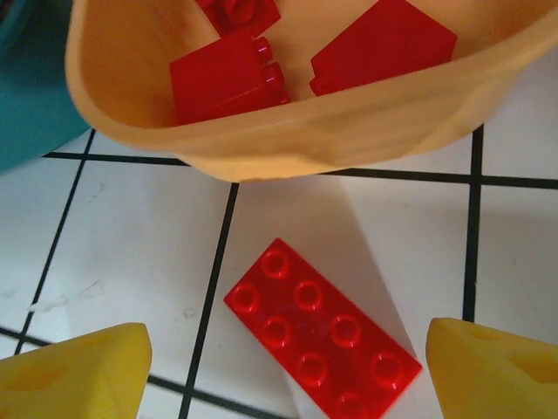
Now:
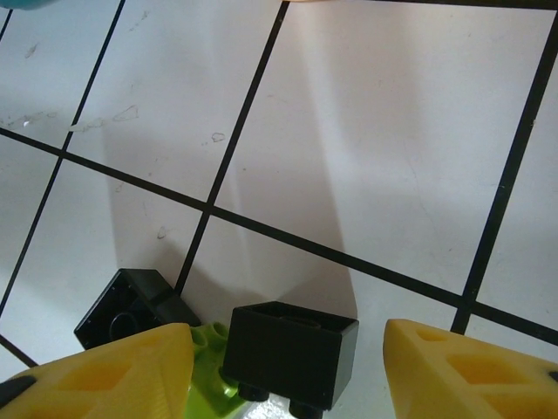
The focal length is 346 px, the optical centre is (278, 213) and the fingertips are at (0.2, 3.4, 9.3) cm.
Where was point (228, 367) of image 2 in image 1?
out of view
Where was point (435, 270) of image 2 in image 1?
out of view
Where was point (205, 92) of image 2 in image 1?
[170, 266]
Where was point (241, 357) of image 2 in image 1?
out of view
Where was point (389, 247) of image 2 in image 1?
out of view
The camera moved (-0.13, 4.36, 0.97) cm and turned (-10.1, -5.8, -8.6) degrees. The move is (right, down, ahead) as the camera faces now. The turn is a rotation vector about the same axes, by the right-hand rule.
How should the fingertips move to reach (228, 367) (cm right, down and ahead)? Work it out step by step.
Match in image 1: out of view, so can't triangulate
Estimated depth ≈ 9.6 cm
Right of the camera = (x − centre x) × depth ÷ focal length = (228 − 278) × 9.6 ÷ 346 = -1.4 cm
Down from the camera = (y − centre y) × depth ÷ focal length = (367 − 213) × 9.6 ÷ 346 = 4.3 cm
From the fingertips = (right, down, depth) − fingertips = (-1.4, 4.3, 9.6) − (0.2, 3.4, 9.3) = (-1.6, 0.9, 0.3) cm
If I closed now, would that point be between the fingertips? yes
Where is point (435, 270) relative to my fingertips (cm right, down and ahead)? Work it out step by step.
Match in image 1: out of view, so can't triangulate
Estimated depth ≈ 10.9 cm
Right of the camera = (x − centre x) × depth ÷ focal length = (435 − 278) × 10.9 ÷ 346 = 4.9 cm
Down from the camera = (y − centre y) × depth ÷ focal length = (270 − 213) × 10.9 ÷ 346 = 1.8 cm
From the fingertips = (right, down, depth) − fingertips = (4.9, 1.8, 10.9) − (0.2, 3.4, 9.3) = (4.7, -1.6, 1.6) cm
If I closed now, would that point be between the fingertips? no
